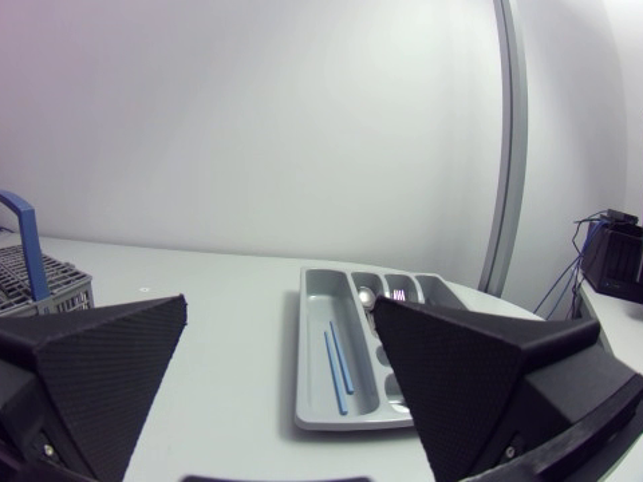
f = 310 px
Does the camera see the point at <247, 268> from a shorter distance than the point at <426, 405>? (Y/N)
N
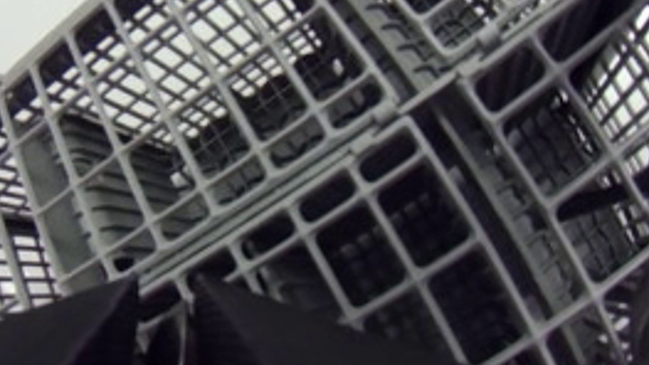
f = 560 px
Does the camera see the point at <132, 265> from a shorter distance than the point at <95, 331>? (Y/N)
N
